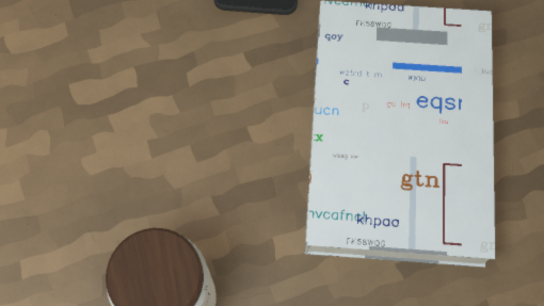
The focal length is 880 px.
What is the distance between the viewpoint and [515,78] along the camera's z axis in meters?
0.717

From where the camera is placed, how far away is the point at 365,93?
2.225ft

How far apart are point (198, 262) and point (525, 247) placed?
0.863 ft

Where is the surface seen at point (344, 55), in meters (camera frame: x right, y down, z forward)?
(0.056, -0.076, 0.688)

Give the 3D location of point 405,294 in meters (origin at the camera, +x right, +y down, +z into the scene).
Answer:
(0.100, 0.105, 0.665)

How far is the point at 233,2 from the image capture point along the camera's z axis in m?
0.729

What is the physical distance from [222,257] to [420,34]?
0.232 meters

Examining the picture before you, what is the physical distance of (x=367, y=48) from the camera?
689mm

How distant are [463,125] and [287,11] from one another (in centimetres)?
17.3

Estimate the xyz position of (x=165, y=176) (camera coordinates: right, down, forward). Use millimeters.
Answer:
(-83, 18, 692)

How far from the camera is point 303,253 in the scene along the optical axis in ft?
2.211

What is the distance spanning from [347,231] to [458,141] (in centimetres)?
11.0

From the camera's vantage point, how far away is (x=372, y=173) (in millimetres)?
659

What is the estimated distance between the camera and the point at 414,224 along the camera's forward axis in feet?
2.124

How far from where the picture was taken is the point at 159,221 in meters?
0.681

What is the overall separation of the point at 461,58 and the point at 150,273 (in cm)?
29.7

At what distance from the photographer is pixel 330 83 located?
681 mm
